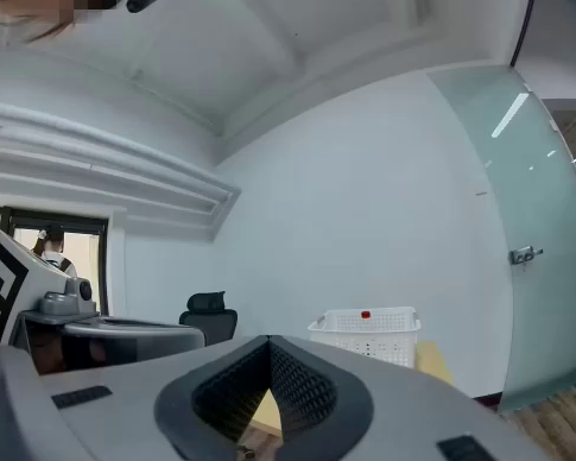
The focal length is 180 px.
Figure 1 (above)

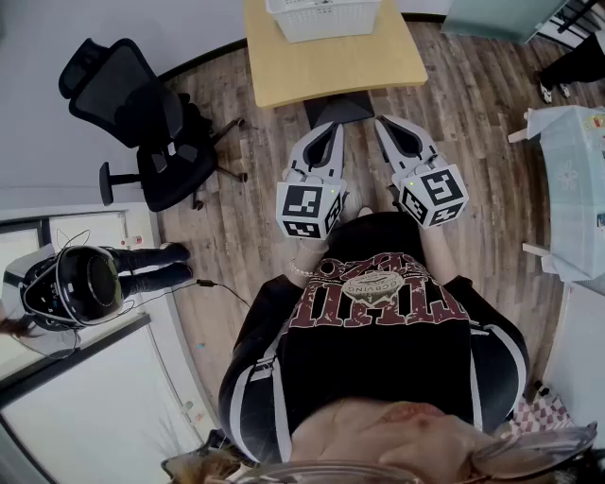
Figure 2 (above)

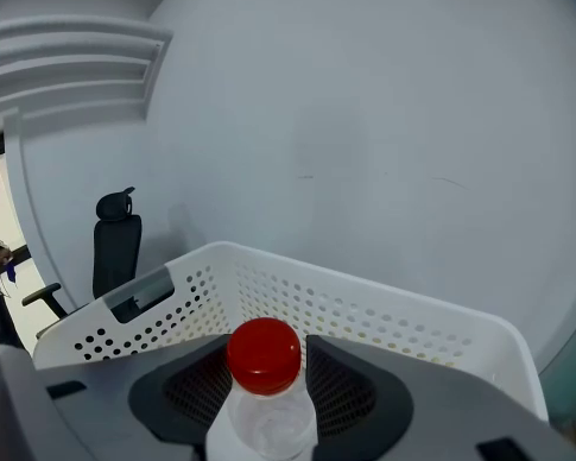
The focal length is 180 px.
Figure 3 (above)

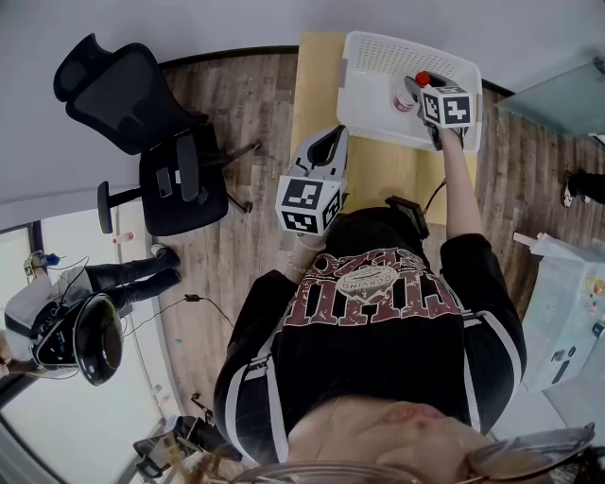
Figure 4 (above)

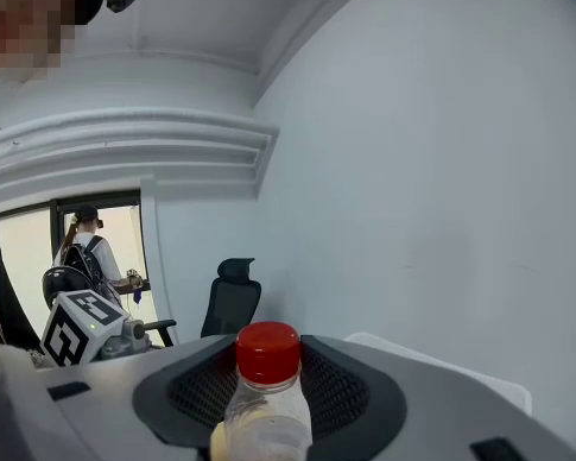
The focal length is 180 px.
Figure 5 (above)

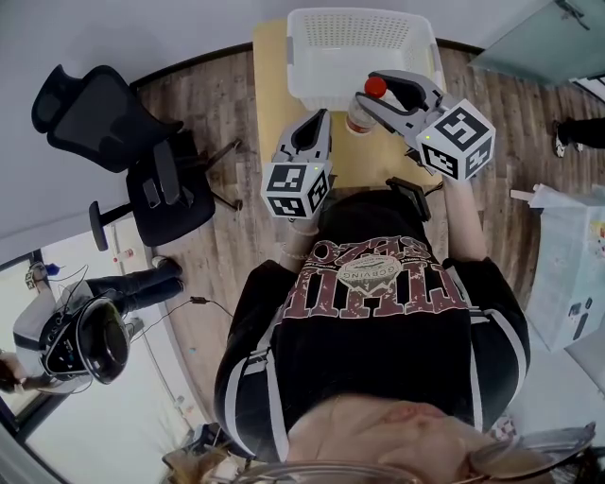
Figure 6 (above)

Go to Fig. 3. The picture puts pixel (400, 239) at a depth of 0.551 metres.
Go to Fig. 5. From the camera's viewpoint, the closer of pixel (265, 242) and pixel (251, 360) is pixel (251, 360).
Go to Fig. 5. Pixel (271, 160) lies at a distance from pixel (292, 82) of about 0.666 metres.
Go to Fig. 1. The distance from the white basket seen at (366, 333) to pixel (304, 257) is 0.931 metres.
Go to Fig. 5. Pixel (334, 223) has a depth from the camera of 1.036 metres.
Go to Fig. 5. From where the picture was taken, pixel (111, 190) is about 1.178 metres away.
